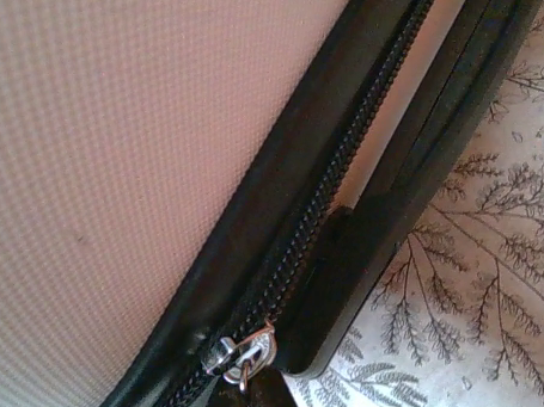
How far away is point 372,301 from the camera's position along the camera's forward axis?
0.185 m

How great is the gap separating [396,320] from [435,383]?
0.085ft

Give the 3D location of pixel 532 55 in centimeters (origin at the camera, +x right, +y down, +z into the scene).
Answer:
(10.8, -6.1, 20.5)

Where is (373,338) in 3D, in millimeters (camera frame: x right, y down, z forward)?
(39, 52, 179)

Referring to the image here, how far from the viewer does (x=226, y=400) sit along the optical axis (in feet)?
0.242

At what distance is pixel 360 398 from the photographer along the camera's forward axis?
0.561 feet

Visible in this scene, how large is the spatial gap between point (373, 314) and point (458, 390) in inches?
1.55

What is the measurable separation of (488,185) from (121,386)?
157 mm

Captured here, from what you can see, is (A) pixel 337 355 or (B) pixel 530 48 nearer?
(A) pixel 337 355

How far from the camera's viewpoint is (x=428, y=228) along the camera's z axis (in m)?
0.189

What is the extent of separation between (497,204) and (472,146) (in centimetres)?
2.7

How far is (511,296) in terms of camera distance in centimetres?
17.0

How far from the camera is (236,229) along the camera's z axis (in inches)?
3.91

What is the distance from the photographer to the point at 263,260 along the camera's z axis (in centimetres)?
10.1

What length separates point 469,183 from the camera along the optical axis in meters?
0.192
